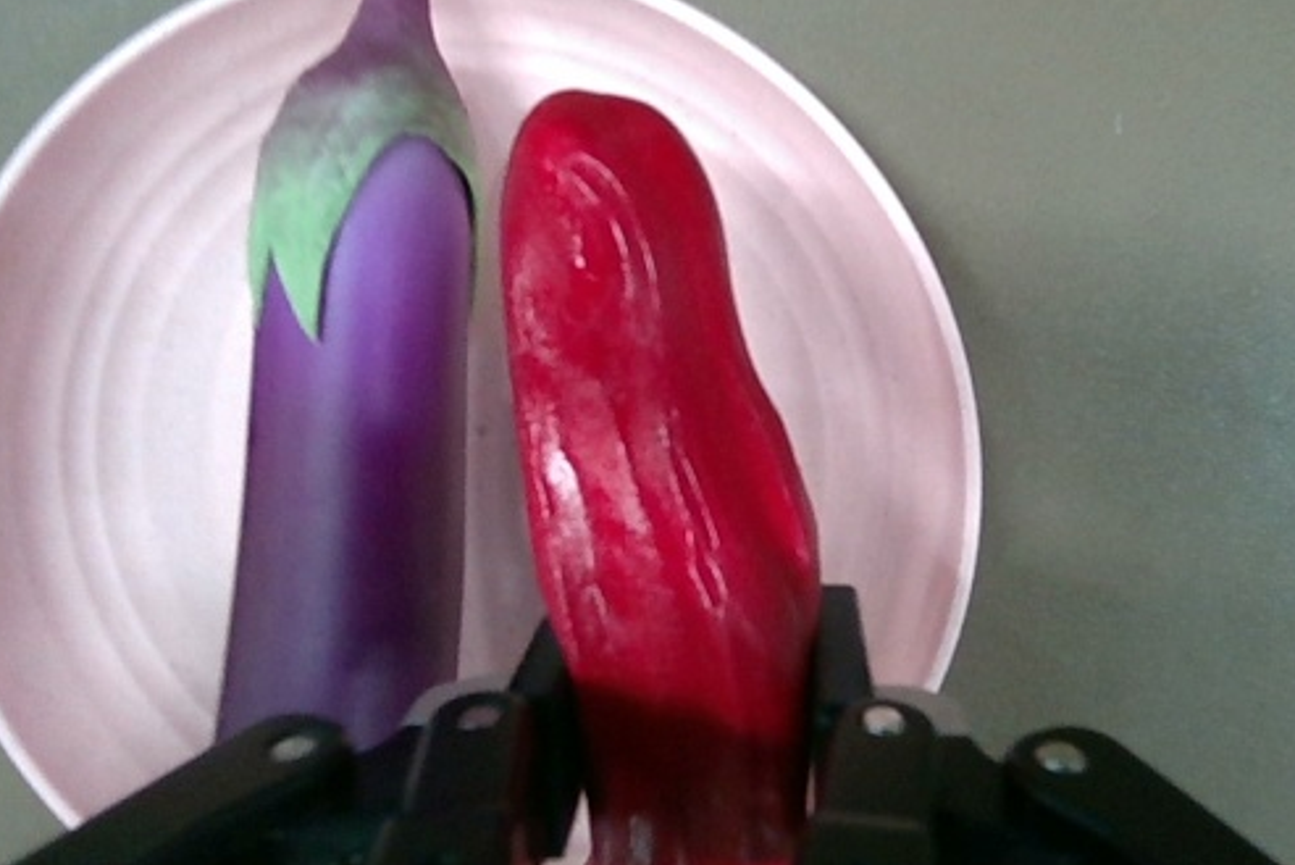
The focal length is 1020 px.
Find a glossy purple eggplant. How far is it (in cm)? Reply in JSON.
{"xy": [355, 416], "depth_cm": 16.2}
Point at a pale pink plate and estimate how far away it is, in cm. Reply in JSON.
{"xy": [90, 361], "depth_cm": 20.3}
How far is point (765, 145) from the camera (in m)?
0.20
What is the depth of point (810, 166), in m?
0.19
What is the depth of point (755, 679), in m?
0.12
